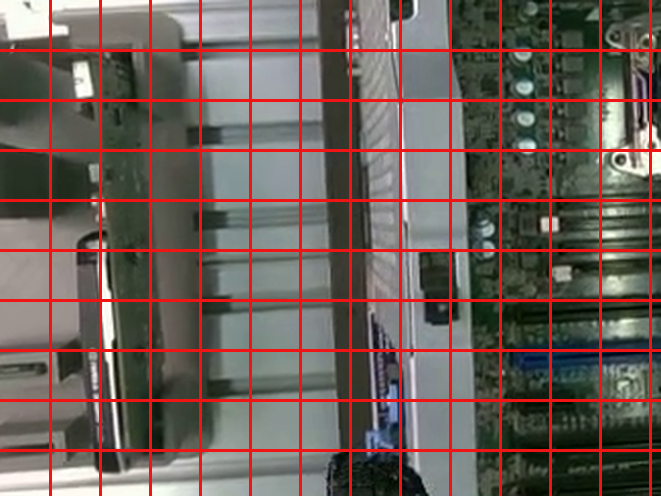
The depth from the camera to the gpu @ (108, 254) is 297 mm.
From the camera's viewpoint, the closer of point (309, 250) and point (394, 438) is point (394, 438).
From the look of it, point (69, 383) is 370 mm from the camera.
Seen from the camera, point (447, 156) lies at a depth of 209 mm.
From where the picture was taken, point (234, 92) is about 375 mm away.
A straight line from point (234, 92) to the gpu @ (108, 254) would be 115 mm long.
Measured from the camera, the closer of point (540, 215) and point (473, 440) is point (473, 440).
